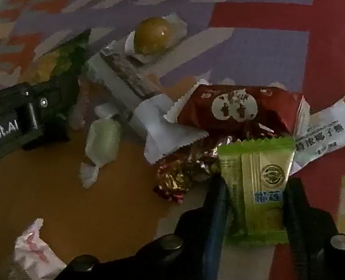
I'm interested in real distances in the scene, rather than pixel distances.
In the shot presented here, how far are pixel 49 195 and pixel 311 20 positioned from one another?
0.653ft

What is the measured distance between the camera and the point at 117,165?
16.6 centimetres

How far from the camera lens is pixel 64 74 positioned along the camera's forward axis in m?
0.175

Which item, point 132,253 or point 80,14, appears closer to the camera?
point 132,253

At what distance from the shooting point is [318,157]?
0.125 m

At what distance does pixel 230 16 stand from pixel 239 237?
0.139 m

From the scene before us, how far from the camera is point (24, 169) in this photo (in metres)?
0.196

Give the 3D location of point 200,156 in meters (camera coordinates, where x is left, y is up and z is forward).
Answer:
(-0.013, -0.008, 0.135)

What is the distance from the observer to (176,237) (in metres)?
0.086

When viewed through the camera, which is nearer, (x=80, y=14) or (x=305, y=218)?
(x=305, y=218)

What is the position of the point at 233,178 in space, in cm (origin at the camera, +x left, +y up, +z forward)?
(-2.4, -1.5, 11.6)

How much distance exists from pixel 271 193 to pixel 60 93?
12.2cm

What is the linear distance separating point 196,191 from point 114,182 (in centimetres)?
4.8

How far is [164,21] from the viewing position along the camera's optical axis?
184mm

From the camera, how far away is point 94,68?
0.185m

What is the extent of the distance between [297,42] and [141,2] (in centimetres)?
13.3

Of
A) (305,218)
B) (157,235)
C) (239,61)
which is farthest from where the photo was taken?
(239,61)

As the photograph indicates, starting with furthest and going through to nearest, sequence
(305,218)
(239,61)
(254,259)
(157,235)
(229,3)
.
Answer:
1. (229,3)
2. (239,61)
3. (157,235)
4. (254,259)
5. (305,218)

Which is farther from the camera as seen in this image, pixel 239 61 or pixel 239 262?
pixel 239 61

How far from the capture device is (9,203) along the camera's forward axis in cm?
19.1

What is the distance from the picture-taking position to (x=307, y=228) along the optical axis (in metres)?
0.081

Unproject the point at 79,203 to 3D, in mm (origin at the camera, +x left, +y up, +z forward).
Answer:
(56, -37, 167)
